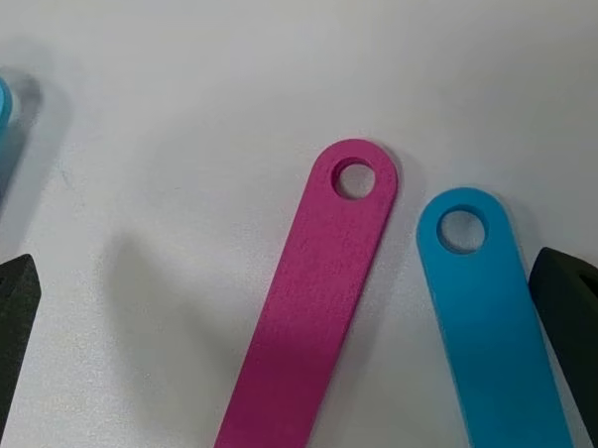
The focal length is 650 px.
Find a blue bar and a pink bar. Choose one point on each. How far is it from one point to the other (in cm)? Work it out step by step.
Blue bar: pixel (509, 403), depth: about 12.6 cm
Pink bar: pixel (281, 393), depth: about 13.7 cm
Offset across the image: about 4.4 cm
Depth offset = 13.7 - 12.6 = 1.1 cm
Total distance = sqrt(offset across the image^2 + depth offset^2) = sqrt(4.4^2 + 1.1^2) = 4.5 cm
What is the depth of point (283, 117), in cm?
14.6
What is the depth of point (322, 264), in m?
0.136
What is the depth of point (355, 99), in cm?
14.2
